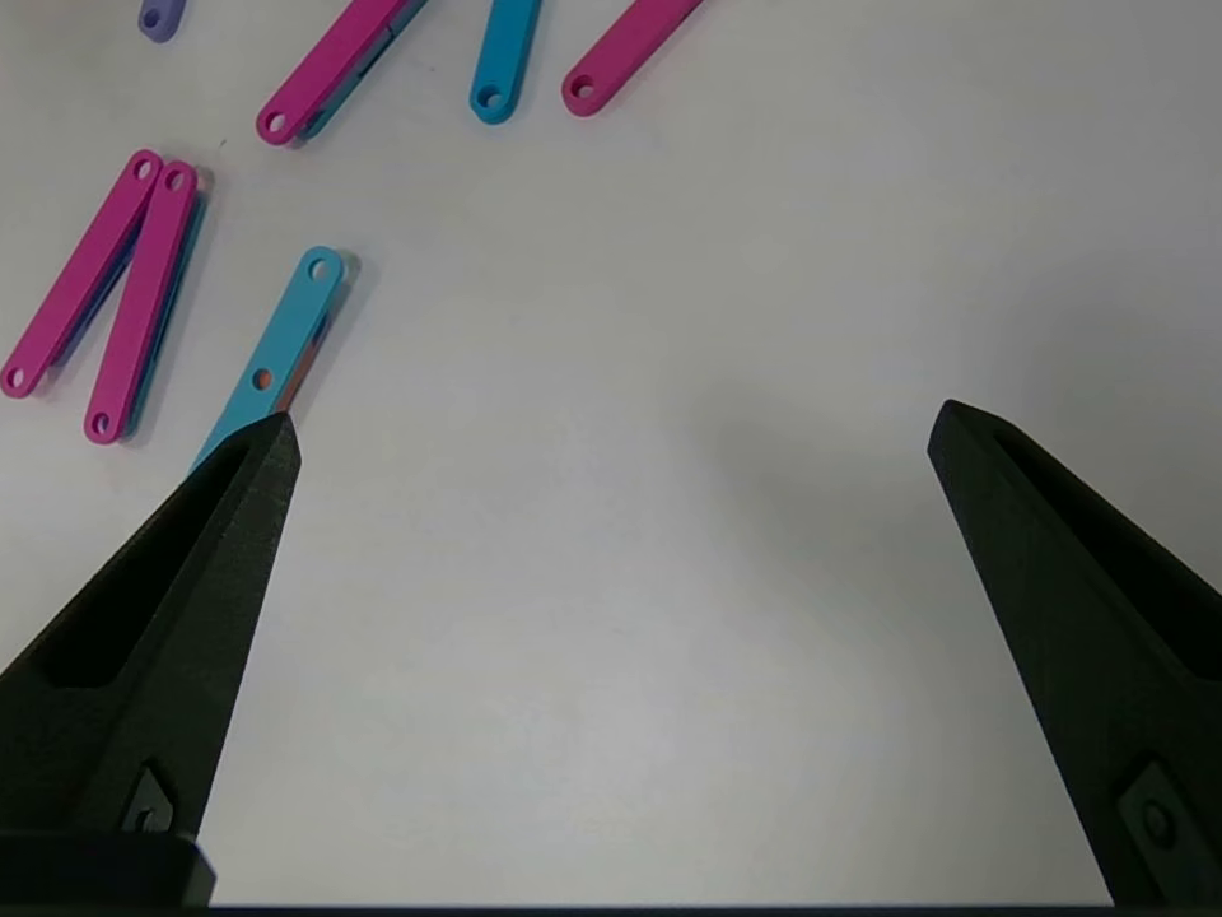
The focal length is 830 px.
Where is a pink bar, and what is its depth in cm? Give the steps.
Pixel: (38, 348)
Edges: (10, 397), (157, 155)
Size in pixels = √((157 − 10)² + (397 − 155)²) = 283 px
True size ≈ 12.9 cm
Distance from the camera = focal length × true size / size in pixels = 830 × 12.9 / 283 = 37.8 cm
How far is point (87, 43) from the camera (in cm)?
40.9
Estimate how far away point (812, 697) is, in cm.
26.8
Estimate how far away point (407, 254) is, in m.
0.338
